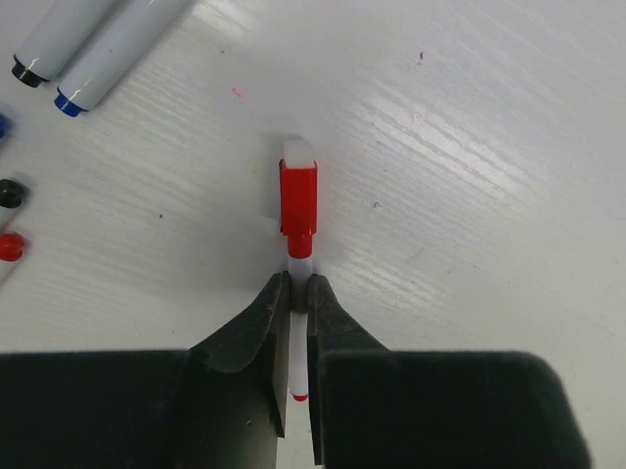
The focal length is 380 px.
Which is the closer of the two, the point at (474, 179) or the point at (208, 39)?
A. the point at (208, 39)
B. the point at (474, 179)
A

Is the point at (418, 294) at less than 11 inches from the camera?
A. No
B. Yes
B

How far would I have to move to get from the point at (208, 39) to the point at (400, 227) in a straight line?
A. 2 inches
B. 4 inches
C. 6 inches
B

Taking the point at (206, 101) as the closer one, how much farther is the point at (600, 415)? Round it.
3 inches

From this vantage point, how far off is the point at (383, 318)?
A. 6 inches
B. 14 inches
A

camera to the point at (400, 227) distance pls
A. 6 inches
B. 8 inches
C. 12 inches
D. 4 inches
A

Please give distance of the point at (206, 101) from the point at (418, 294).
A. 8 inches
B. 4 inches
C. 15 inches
B

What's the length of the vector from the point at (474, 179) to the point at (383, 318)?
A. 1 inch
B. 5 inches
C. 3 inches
C

